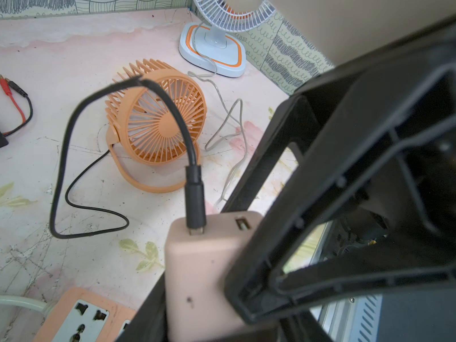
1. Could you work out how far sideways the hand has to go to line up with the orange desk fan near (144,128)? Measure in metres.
Left: 0.098 metres
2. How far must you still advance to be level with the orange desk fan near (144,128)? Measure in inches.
7.0 inches
